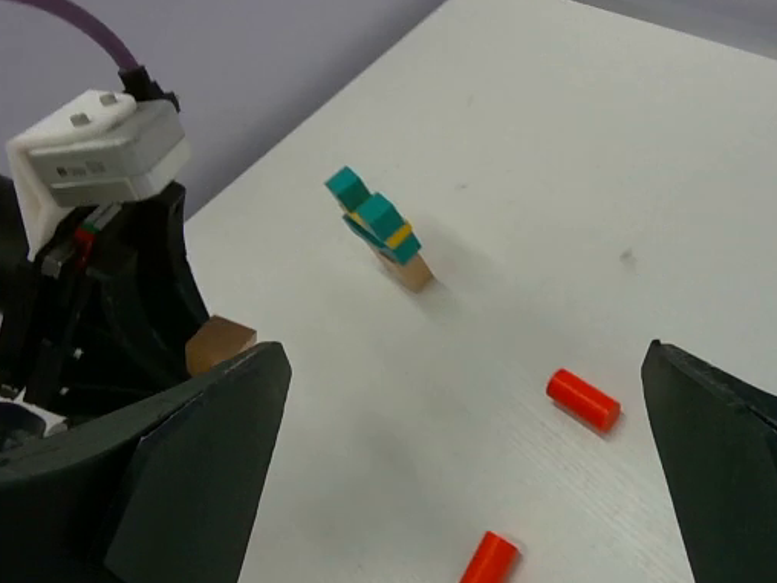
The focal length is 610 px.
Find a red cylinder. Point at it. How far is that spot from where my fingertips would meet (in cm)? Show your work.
Where the fingertips would meet: pixel (461, 356), depth ≈ 14.9 cm
Red cylinder: pixel (580, 397), depth ≈ 42.3 cm
Forward = object depth - fingertip depth = 42.3 - 14.9 = 27.4 cm
Right of the fingertips ≈ 8.4 cm
Down from the fingertips ≈ 6.7 cm
Distance = √(forward² + right² + down²) = √(27.4² + 8.4² + 6.7²) = 29.4 cm
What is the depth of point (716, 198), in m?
0.51
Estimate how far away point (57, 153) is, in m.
0.23
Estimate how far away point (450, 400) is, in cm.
48.3
